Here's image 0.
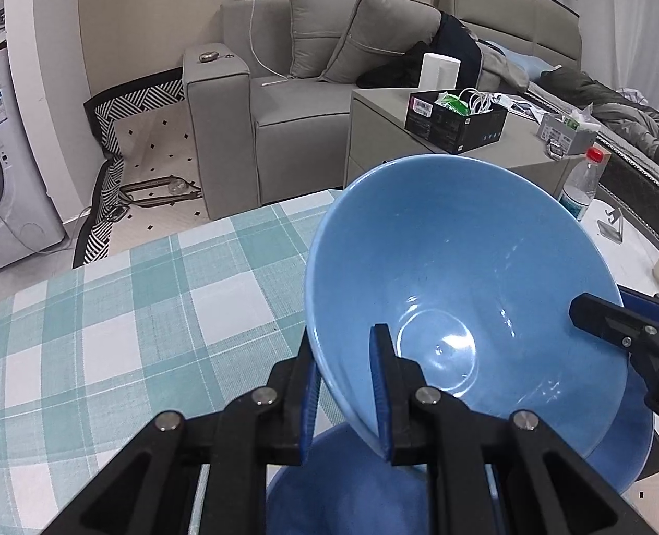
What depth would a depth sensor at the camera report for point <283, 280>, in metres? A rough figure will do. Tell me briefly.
The camera sees point <283, 280> at a depth of 0.36 m.
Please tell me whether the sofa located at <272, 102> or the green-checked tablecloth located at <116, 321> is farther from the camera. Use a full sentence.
From the camera's viewpoint, the farther of the sofa located at <272, 102> and the green-checked tablecloth located at <116, 321> is the sofa.
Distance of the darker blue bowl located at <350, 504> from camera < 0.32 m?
yep
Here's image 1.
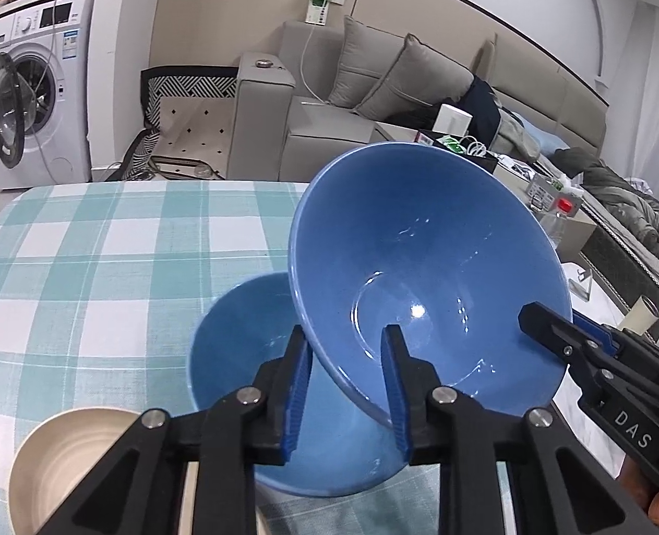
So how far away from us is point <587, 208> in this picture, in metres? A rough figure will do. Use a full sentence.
Judging by eye, point <587, 208> is 1.13 m from the camera.
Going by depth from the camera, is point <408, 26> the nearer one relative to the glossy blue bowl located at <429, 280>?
nope
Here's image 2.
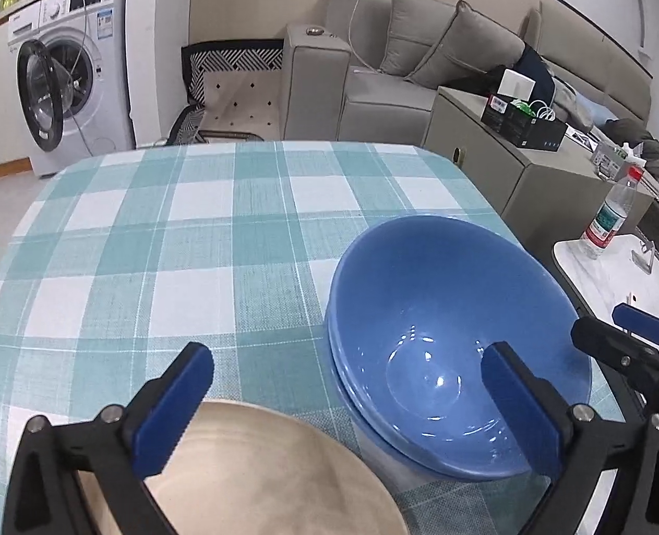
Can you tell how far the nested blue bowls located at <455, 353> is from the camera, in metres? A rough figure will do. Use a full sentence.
Measured from the camera, the nested blue bowls located at <455, 353> are 0.23 m away.
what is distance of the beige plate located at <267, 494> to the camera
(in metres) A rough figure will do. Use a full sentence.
Measured from the camera, the beige plate located at <267, 494> is 0.16 m away.
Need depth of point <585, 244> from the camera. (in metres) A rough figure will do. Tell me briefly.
From the lens, point <585, 244> is about 0.54 m away.
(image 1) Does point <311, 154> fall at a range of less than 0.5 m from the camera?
nope
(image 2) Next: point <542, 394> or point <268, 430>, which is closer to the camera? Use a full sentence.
Of point <542, 394> and point <268, 430>, the one in front from the camera's view is point <542, 394>.
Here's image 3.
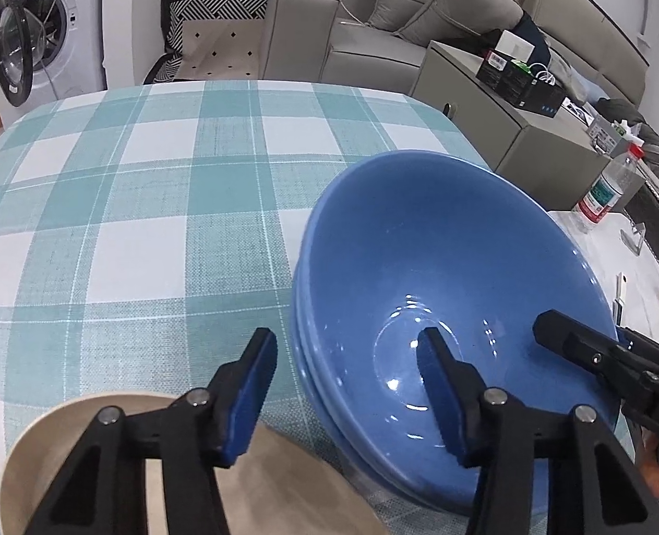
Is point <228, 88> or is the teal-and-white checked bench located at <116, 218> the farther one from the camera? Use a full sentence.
Of point <228, 88> and the teal-and-white checked bench located at <116, 218>, the more remote from the camera is point <228, 88>.
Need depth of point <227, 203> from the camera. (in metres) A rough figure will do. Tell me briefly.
The photo places point <227, 203> at a depth of 0.25 m.
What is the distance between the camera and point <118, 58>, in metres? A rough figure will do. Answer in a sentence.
The distance from the camera to point <118, 58> comes out to 0.82 m.
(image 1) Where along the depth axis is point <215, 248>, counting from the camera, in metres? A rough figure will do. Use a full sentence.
The estimated depth of point <215, 248> from the camera is 0.39 m.
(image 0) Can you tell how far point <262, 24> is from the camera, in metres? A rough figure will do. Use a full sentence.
Judging by eye, point <262, 24> is 1.09 m from the camera.
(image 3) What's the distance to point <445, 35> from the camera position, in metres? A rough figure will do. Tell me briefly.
The range from the camera to point <445, 35> is 0.97 m.
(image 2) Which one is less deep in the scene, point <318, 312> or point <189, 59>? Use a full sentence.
Comparing how far point <318, 312> and point <189, 59> are from the camera, the nearer is point <318, 312>.
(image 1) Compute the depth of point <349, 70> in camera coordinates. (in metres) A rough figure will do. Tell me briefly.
Point <349, 70> sits 1.29 m from the camera.
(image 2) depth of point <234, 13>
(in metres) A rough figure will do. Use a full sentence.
Seen from the camera, point <234, 13> lies at a depth of 1.18 m.
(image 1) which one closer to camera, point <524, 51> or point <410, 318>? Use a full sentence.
Measured from the camera, the closer of point <524, 51> and point <410, 318> is point <410, 318>.
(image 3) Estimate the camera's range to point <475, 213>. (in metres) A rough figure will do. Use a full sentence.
Seen from the camera, point <475, 213> lies at a depth of 0.17 m.
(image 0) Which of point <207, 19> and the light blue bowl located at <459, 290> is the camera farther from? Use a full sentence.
Depth comparison of point <207, 19> and the light blue bowl located at <459, 290>: the farther is point <207, 19>.
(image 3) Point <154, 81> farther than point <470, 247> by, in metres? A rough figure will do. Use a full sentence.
Along the optical axis, point <154, 81> is offset behind point <470, 247> by 0.92 m.
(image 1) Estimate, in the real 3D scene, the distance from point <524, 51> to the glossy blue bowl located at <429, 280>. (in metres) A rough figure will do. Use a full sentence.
The segment joining point <524, 51> and the glossy blue bowl located at <429, 280> has a length of 2.27 m.
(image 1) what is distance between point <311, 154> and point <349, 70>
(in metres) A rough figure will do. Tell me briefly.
Point <311, 154> and point <349, 70> sit about 0.59 m from each other.
